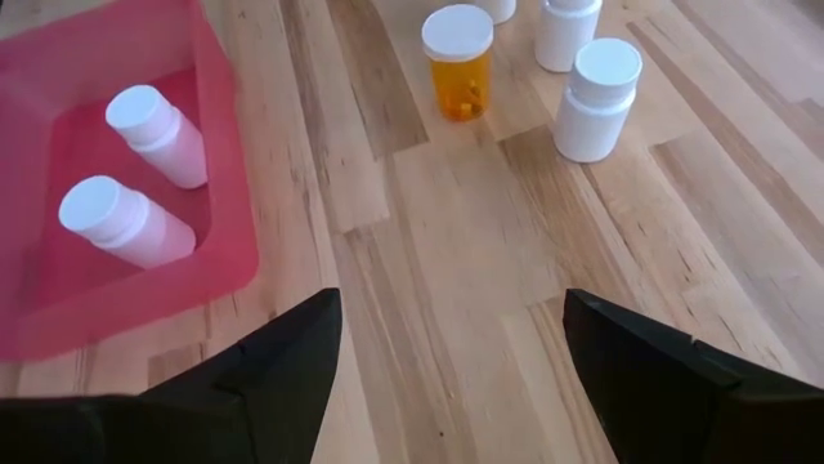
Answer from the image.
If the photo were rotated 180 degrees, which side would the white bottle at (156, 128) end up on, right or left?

right

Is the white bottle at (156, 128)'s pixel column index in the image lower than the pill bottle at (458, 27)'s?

yes

